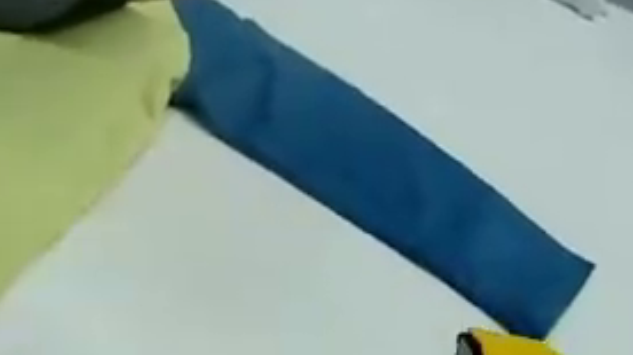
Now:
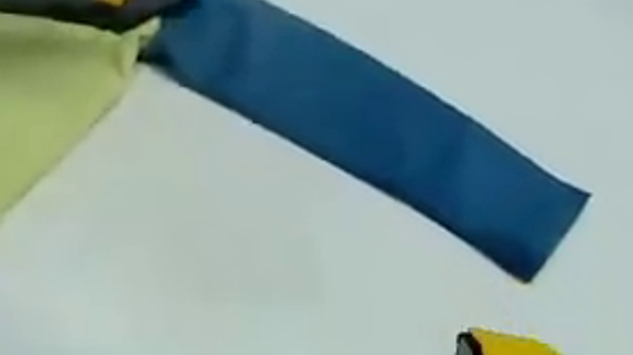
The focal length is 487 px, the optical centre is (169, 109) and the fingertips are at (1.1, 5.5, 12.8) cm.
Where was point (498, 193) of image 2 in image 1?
[511, 261]
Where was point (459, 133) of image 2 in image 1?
[474, 197]
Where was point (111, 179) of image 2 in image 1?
[141, 230]
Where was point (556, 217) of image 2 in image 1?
[563, 287]
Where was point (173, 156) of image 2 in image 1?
[202, 210]
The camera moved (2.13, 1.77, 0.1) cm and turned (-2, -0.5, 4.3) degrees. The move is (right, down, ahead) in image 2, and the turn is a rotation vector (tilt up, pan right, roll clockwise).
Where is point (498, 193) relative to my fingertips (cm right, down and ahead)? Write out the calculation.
In image 1: (511, 261)
Lens distortion: too large to triangulate
Depth by eye ≈ 21.6 cm
Right of the camera ≈ 17.7 cm
Down from the camera ≈ 4.5 cm
From the fingertips = (right, down, depth) - fingertips = (17.7, 4.5, 21.6) - (1.1, 5.5, 12.8) = (16.6, -1.0, 8.8) cm
Between the fingers? no
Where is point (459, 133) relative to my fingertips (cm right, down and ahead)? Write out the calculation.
In image 1: (474, 197)
Lens distortion: too large to triangulate
Depth by eye ≈ 25.9 cm
Right of the camera ≈ 17.7 cm
Down from the camera ≈ 1.5 cm
From the fingertips = (right, down, depth) - fingertips = (17.7, 1.5, 25.9) - (1.1, 5.5, 12.8) = (16.6, -4.0, 13.1) cm
Between the fingers? no
